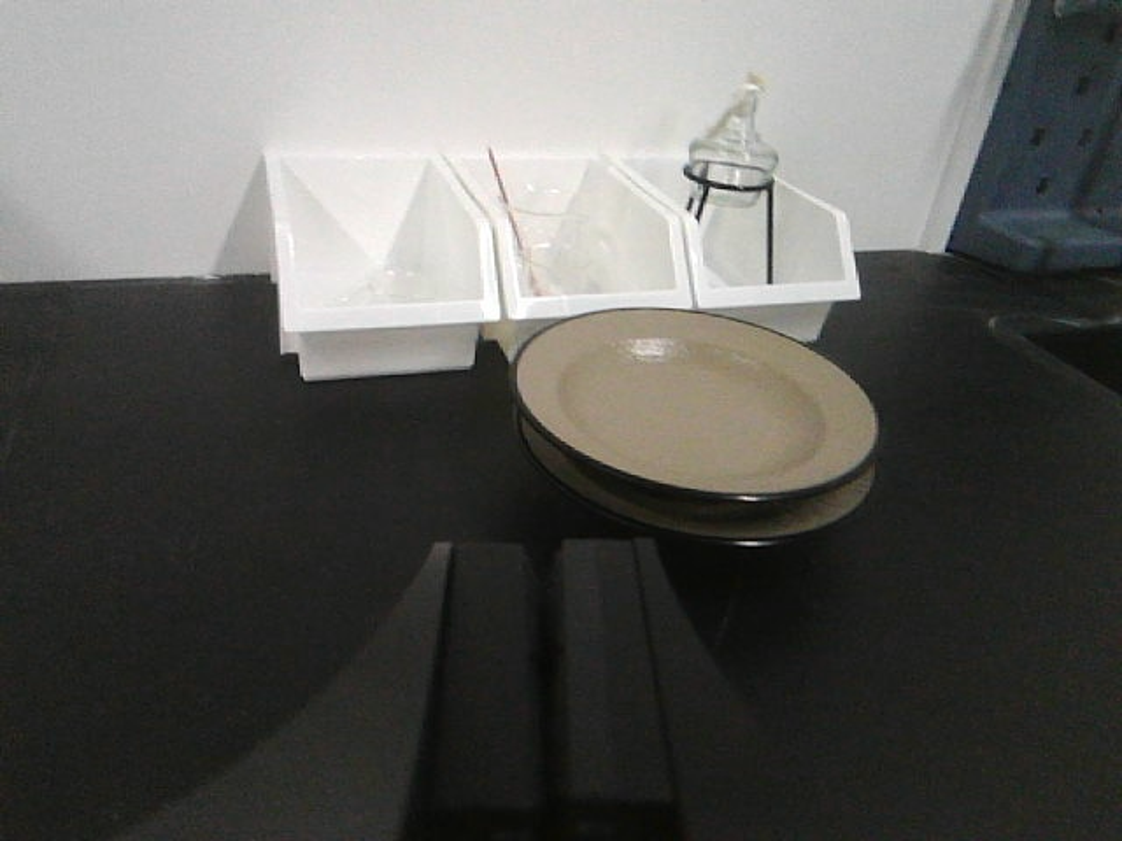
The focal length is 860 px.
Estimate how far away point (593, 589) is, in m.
0.106
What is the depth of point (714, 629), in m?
0.459
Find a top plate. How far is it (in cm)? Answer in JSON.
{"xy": [684, 402], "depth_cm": 56.7}
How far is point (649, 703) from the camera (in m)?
0.087
